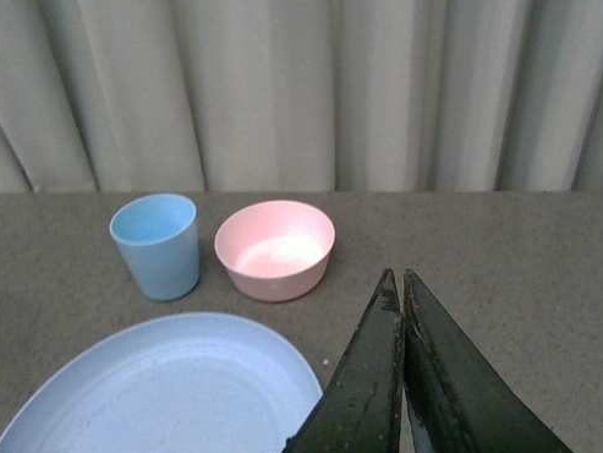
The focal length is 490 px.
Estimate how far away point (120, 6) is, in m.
0.493
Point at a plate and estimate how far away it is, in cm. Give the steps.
Pixel: (187, 386)
Endpoints: (42, 386), (319, 386)
Span in pixels = 319 - 42 = 277 px
Actual span: about 20.3 cm
Distance = focal length * actual span / span in pixels = 490 * 20.3 / 277 = 35.9 cm
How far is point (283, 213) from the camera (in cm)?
53.7
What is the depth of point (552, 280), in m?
0.493
